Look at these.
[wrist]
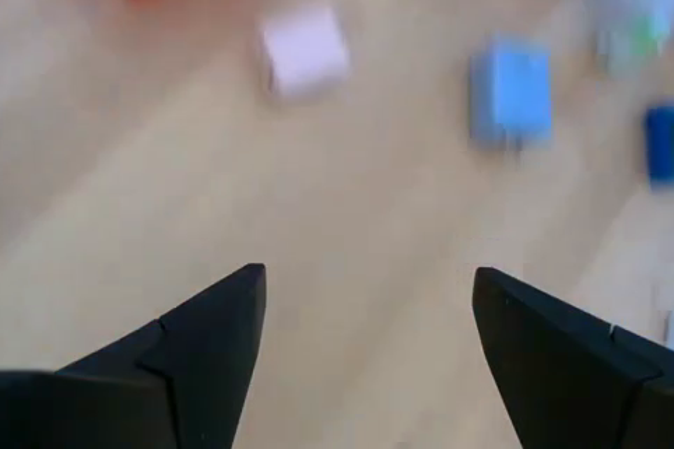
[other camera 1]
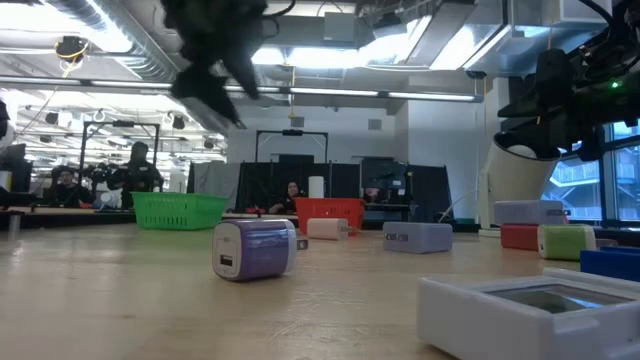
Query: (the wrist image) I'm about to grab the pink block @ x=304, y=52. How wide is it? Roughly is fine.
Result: 0.04m.
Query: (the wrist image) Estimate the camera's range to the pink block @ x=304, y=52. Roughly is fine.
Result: 0.24m.
